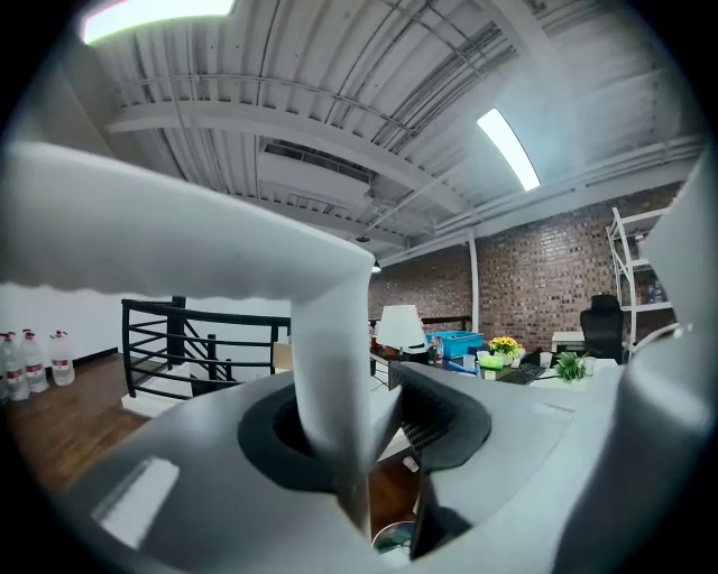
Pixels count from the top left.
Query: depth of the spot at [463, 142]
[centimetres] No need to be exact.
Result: Around 148 centimetres
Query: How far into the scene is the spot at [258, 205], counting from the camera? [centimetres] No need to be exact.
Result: Around 274 centimetres
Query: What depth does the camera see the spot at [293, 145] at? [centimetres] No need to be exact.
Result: Around 167 centimetres
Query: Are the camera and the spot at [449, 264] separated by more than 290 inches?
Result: No
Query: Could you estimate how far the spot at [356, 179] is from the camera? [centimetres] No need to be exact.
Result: Around 198 centimetres
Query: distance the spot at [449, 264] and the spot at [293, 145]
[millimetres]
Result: Around 3349 millimetres
